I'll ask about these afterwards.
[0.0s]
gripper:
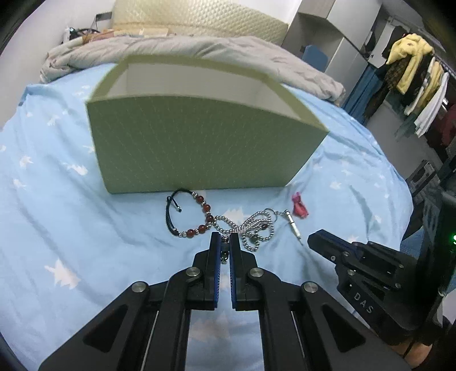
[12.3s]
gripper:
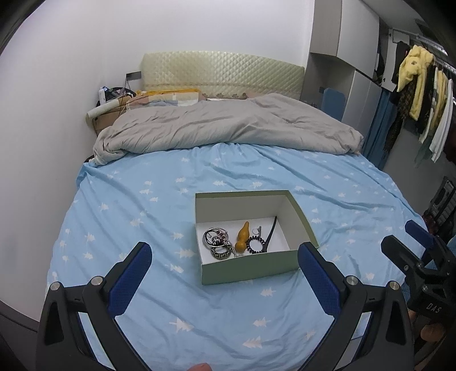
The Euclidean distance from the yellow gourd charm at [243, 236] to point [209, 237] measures 3.3 inches.
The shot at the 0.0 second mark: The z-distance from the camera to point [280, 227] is 7.8 inches.
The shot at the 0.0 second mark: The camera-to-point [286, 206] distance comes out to 8.6 inches.
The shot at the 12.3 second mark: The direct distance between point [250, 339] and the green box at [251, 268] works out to 6.1 inches.
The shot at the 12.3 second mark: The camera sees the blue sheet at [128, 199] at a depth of 19.7 inches.
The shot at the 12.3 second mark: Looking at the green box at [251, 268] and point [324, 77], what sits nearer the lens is the green box at [251, 268].
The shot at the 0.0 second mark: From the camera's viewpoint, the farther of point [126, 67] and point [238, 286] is point [126, 67].
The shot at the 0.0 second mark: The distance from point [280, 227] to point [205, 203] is 3.6 inches.
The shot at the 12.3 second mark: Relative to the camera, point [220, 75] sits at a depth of 59.0 inches.
